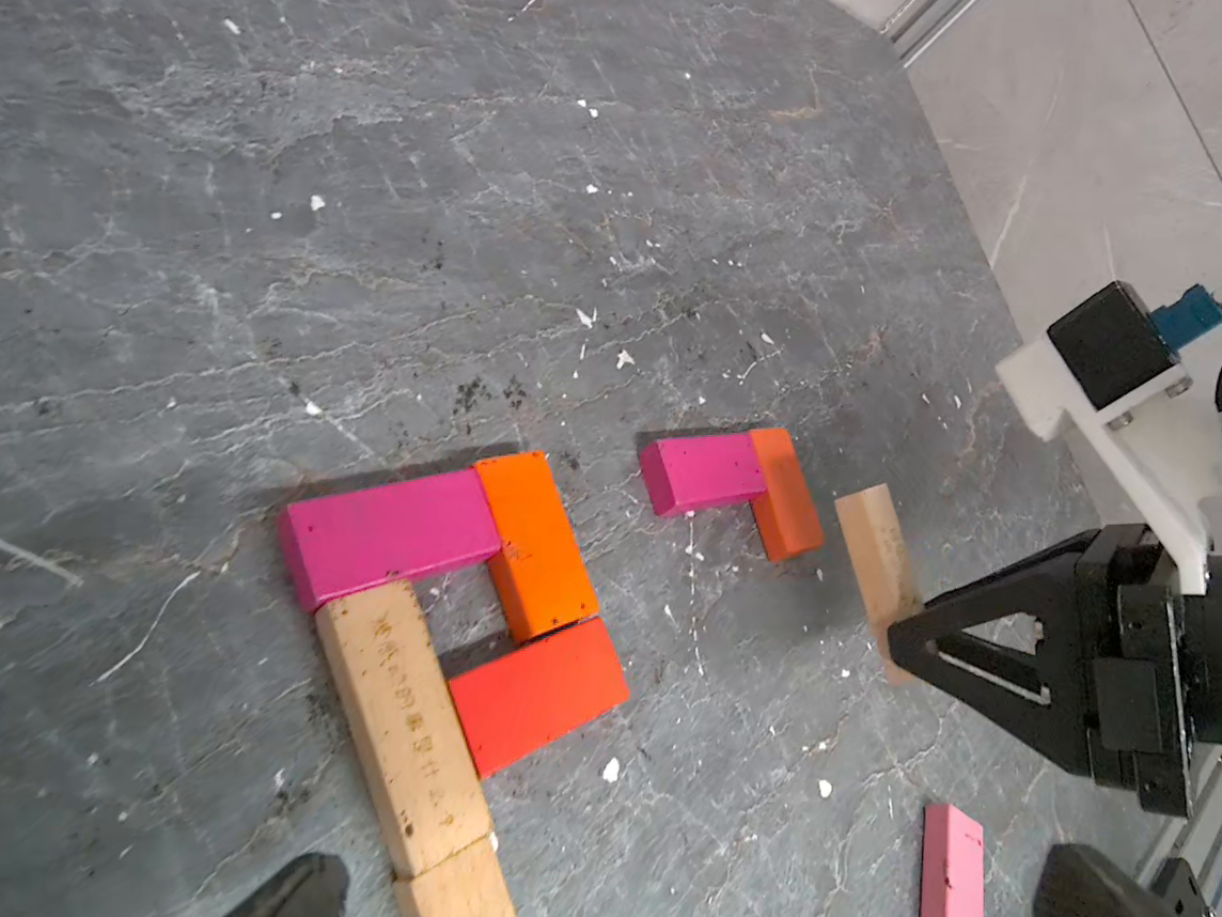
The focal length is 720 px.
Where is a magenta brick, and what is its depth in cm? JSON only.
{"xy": [388, 533], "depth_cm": 21.4}
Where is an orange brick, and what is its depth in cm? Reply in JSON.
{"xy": [537, 569], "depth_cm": 24.2}
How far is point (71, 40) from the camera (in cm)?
21.8
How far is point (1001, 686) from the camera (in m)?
0.251
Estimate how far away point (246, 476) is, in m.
0.209
